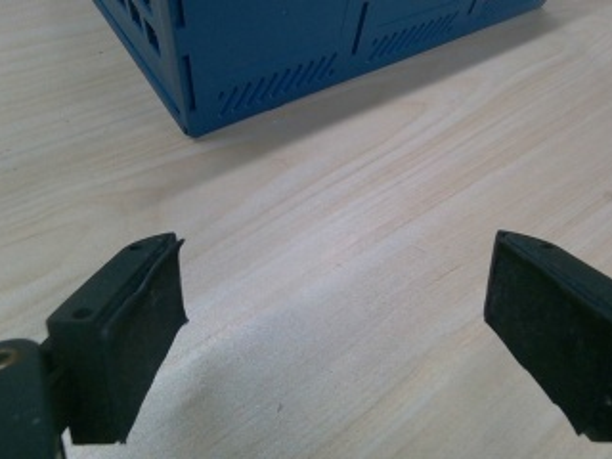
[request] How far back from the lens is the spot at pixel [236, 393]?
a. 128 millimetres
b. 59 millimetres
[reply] a.
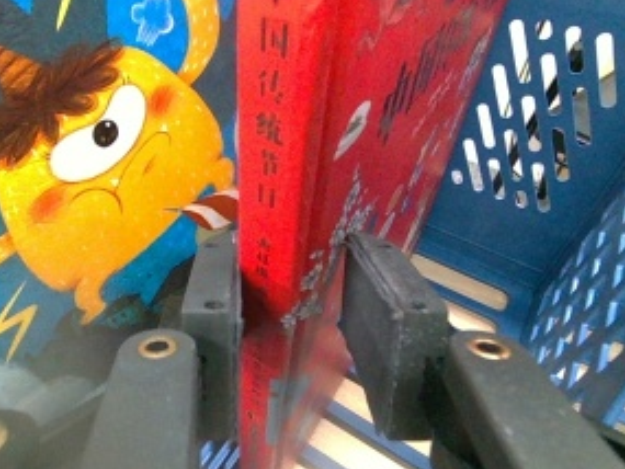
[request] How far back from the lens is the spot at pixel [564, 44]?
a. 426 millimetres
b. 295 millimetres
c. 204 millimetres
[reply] c.
